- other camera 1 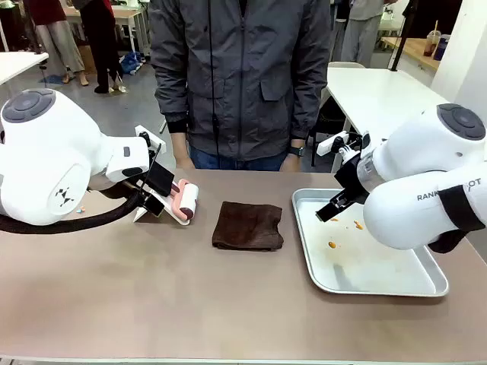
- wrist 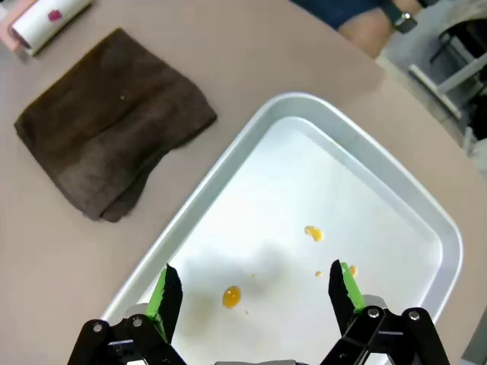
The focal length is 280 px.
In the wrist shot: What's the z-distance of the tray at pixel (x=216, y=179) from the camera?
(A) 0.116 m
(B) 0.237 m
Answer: (B) 0.237 m
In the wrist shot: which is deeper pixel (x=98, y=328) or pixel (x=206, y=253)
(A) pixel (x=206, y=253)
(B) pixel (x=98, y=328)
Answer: (A) pixel (x=206, y=253)
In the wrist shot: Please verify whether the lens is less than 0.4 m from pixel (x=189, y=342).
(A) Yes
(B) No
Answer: (A) Yes
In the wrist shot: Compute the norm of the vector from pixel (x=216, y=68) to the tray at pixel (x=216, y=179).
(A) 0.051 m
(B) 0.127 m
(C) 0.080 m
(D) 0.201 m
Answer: (B) 0.127 m
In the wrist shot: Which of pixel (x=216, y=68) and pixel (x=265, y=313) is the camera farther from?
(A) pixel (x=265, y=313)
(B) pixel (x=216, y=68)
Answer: (B) pixel (x=216, y=68)
